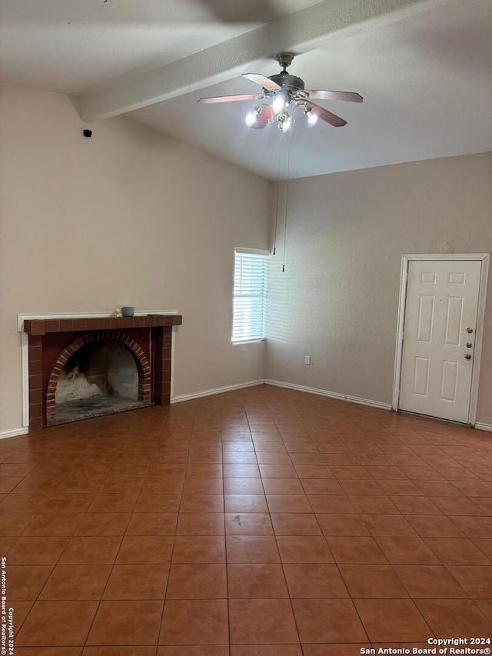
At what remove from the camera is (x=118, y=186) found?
187 inches

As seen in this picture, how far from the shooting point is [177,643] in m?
1.87

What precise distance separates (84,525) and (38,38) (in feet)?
10.4

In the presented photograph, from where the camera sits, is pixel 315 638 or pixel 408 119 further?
pixel 408 119

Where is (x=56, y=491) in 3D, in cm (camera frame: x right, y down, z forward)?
(-131, 112, 314)

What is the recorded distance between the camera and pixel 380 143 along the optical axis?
473 cm

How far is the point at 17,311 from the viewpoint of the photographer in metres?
4.07

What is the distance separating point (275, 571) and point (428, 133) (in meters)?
4.03

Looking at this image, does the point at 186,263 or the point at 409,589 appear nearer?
the point at 409,589

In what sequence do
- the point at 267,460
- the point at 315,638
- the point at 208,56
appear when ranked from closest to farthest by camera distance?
the point at 315,638, the point at 208,56, the point at 267,460

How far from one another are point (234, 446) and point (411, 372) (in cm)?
244

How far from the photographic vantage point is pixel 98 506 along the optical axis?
9.71 feet

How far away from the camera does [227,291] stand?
607 cm

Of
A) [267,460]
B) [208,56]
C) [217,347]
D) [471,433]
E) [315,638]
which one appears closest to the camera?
[315,638]

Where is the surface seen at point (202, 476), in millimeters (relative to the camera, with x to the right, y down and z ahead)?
(-331, 1131, 3475)

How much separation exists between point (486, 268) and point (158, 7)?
3822mm

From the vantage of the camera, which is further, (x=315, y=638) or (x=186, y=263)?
(x=186, y=263)

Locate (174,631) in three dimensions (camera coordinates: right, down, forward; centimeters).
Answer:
(-30, 129, 194)

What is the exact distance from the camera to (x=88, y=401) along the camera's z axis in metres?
5.18

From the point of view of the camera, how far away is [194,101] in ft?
13.6

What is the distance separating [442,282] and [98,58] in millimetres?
3950

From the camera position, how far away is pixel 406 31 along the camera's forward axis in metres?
2.79

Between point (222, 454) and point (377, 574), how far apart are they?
1.80 meters
